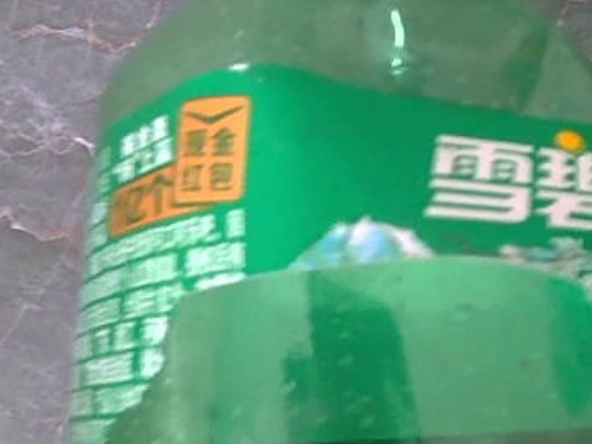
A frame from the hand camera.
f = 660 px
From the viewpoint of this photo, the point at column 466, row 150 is 2.2 in away.
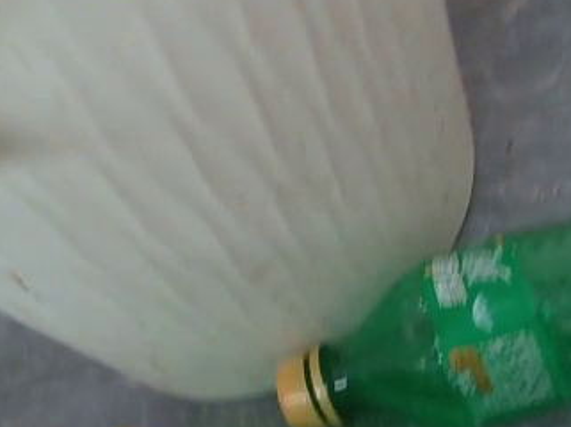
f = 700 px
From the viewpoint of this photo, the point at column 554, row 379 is 8.1 in away.
